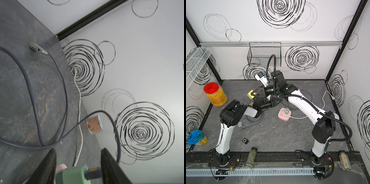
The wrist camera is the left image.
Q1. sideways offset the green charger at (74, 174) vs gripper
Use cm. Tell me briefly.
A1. Roughly 0.6 cm left for the green charger at (74, 174).

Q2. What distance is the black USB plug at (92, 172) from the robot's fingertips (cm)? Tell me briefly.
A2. 7.7 cm in a straight line.

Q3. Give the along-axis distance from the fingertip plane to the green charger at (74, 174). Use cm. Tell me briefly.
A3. Close to 1.9 cm.

